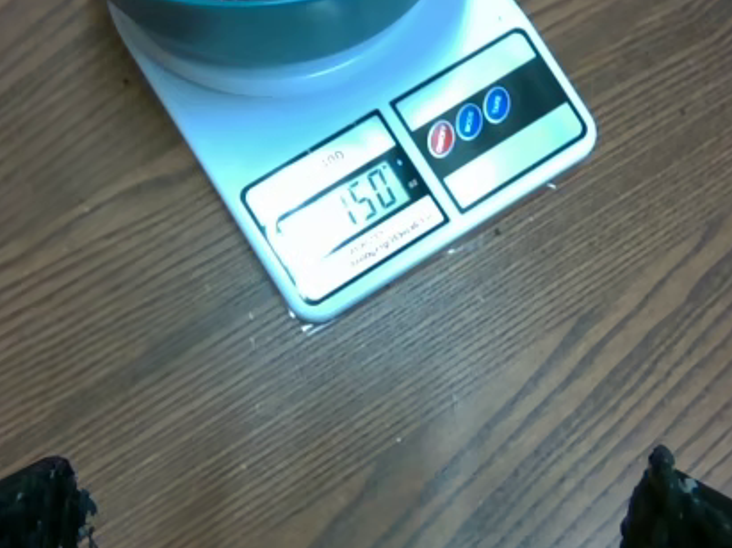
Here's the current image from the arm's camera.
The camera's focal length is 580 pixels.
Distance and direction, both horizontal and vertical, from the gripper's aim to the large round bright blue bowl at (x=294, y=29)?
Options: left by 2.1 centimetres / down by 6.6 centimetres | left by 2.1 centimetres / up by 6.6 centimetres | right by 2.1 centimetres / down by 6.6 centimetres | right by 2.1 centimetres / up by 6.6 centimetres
left by 2.1 centimetres / up by 6.6 centimetres
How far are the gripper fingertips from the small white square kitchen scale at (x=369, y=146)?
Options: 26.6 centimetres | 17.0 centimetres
17.0 centimetres
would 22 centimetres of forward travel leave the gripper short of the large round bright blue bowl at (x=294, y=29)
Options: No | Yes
No
